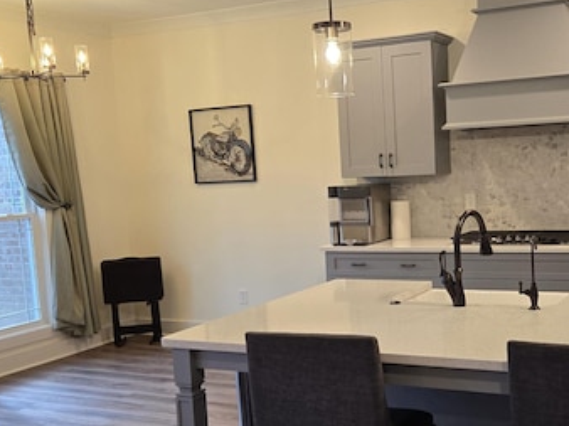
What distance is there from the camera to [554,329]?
2175mm

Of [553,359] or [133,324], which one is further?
[133,324]

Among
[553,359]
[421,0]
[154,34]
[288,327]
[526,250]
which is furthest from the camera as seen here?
[154,34]

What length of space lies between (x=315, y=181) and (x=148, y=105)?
5.67ft

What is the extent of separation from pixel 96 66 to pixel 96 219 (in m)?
1.28

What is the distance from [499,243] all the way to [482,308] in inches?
82.8

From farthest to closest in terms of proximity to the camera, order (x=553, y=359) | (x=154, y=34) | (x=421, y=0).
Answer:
(x=154, y=34) > (x=421, y=0) > (x=553, y=359)

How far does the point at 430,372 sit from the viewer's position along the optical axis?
2.08m

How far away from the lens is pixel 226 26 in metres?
6.15

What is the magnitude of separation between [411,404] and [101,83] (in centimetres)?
473

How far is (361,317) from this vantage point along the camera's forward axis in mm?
2586

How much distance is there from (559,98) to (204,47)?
10.0 feet

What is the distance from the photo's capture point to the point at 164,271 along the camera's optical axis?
6.72 metres

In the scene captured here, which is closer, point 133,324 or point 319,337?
point 319,337

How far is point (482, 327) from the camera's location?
7.59 ft

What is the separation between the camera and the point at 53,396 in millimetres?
5027

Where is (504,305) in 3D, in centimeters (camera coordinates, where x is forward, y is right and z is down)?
(270, 82, 35)

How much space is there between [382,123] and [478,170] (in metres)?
0.75

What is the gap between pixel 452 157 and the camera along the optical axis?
5.20 meters

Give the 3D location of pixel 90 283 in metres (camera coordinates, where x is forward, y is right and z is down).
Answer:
(6.18, -1.53, 0.57)

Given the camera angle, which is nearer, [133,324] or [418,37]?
[418,37]

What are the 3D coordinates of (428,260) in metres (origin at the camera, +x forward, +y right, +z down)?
(4.69, 0.92, 0.30)

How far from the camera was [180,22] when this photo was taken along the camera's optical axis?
20.9ft
